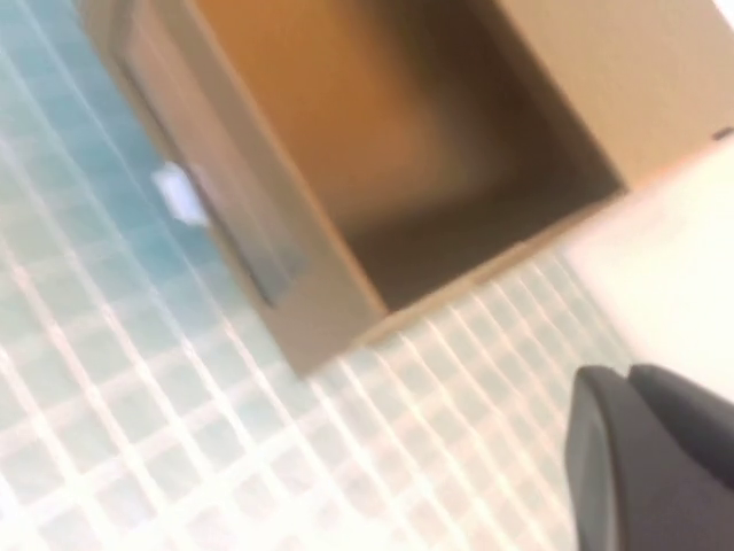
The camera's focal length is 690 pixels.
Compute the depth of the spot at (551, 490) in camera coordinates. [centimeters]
65.8 centimeters or so.

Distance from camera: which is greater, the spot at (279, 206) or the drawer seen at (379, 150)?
The drawer seen at (379, 150) is further.

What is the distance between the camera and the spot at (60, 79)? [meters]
It's 0.586 meters away.

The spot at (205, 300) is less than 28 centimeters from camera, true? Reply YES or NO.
NO

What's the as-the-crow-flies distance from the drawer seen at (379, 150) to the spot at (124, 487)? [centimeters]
About 30.3 centimeters apart.

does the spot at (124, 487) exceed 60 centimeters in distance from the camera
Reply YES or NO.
NO

